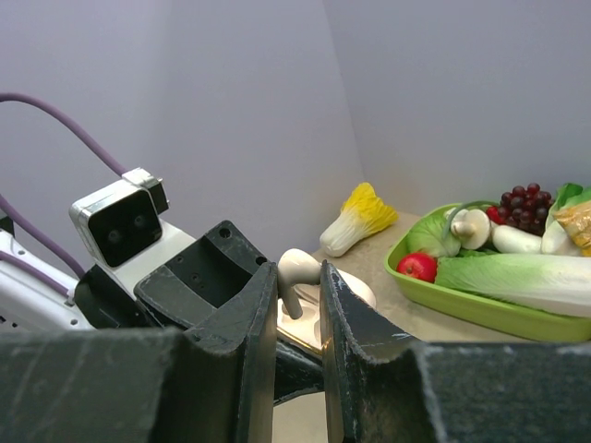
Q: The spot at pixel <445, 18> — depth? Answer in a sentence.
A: The depth is 65.8cm.
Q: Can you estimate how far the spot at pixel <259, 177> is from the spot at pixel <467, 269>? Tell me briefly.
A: Around 50.6cm, point to point.
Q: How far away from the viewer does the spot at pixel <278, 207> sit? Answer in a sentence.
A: The spot at pixel <278, 207> sits about 91.3cm away.
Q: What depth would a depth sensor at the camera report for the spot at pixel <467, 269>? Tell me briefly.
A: Close to 56.4cm.
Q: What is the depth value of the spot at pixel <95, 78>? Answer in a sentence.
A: It's 64.6cm away.
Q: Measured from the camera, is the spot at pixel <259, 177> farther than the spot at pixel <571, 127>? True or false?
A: True.
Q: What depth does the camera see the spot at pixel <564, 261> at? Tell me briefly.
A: Depth: 44.9cm.
